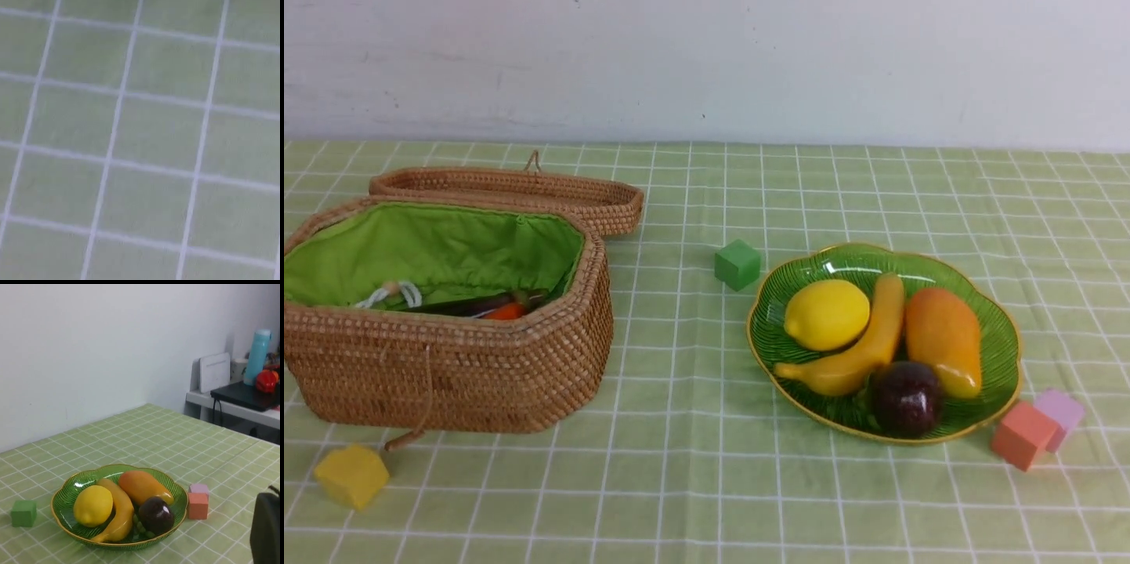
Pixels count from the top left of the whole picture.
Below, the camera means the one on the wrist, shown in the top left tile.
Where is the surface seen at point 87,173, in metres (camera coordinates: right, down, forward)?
(-0.028, 0.018, 0.379)

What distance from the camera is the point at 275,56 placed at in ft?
1.245

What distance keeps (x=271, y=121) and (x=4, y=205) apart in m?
0.148

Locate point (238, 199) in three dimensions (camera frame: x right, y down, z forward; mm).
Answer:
(51, 30, 364)

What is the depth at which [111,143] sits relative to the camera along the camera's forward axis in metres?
0.381

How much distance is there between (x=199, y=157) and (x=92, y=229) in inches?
2.64

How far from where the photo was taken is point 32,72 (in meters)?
0.397

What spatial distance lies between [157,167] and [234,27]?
0.088 m

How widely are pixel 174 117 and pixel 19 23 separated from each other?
106 mm

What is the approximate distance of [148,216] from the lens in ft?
1.211

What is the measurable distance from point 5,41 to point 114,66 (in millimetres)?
65

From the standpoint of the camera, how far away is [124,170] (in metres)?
0.377

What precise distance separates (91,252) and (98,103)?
0.079m

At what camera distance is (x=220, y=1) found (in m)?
0.392

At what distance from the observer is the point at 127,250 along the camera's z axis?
1.203 ft

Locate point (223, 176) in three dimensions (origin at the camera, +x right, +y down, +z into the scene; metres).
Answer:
(0.043, 0.019, 0.368)

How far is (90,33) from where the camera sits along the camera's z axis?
39.8cm

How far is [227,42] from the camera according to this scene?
0.385 meters
